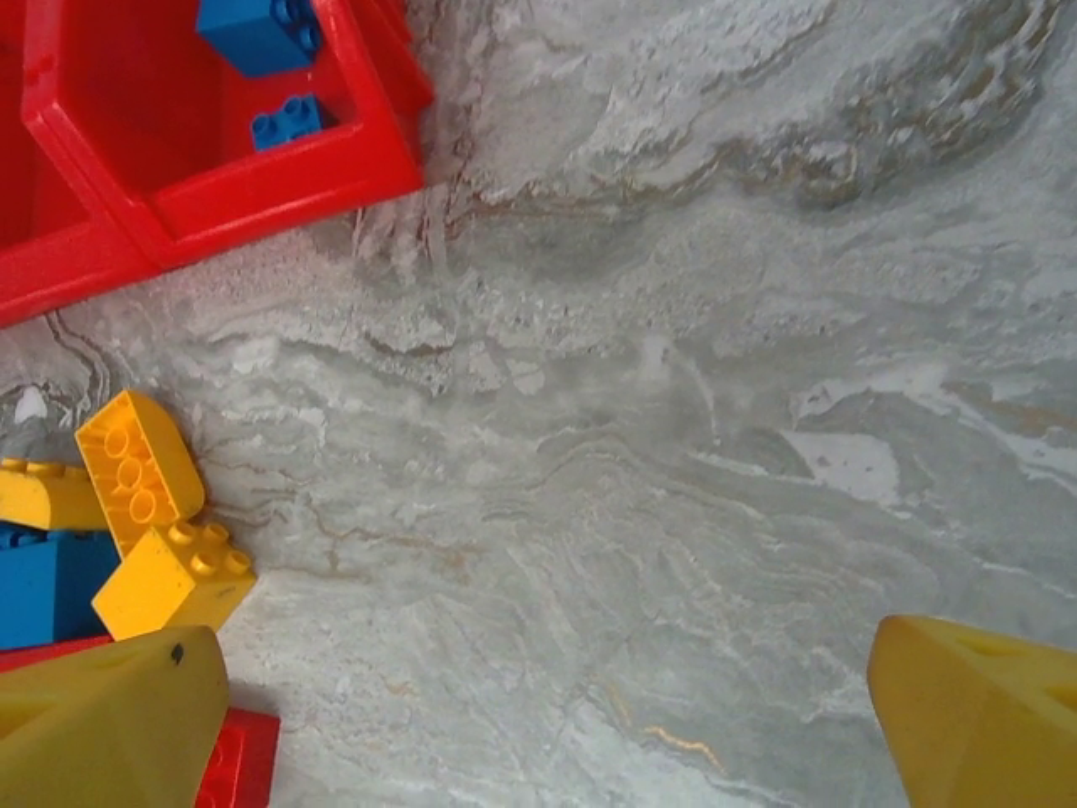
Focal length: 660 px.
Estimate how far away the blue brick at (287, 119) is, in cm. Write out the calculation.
True size ≈ 3.0 cm
Opposite edges: (253, 132), (321, 108)
Size in the image = √((321 − 253)² + (132 − 108)²) = 72 px
Distance = focal length × true size / size in the image = 660 × 3.0 / 72 = 27.5 cm
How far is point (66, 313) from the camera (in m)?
0.322
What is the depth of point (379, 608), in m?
0.240
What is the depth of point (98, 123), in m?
0.240
